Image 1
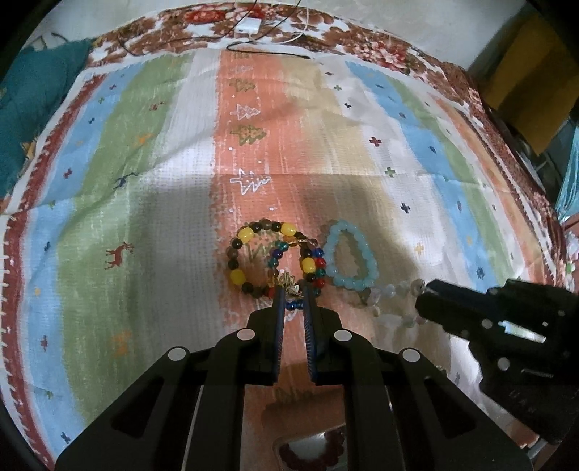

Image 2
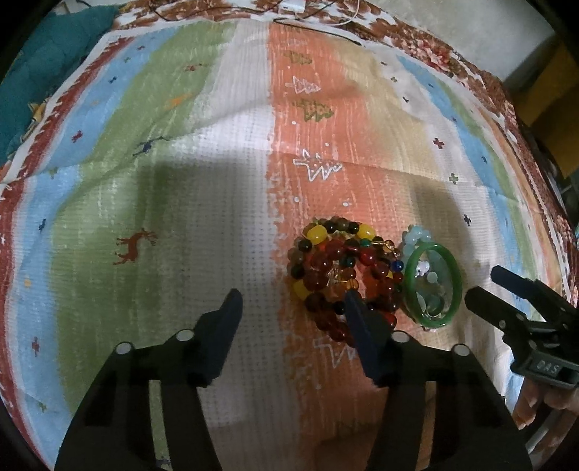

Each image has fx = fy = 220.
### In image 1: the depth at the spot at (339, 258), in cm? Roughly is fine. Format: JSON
{"answer_cm": 21}

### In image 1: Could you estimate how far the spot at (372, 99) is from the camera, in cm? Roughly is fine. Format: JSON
{"answer_cm": 37}

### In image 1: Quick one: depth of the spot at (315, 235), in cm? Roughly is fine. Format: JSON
{"answer_cm": 22}

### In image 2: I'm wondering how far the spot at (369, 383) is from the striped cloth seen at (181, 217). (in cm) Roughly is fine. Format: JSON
{"answer_cm": 18}

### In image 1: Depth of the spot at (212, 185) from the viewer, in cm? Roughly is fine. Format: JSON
{"answer_cm": 21}

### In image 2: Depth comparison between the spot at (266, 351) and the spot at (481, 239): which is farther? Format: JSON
{"answer": "spot at (481, 239)"}

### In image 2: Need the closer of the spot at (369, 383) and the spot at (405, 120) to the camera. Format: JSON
{"answer": "spot at (369, 383)"}

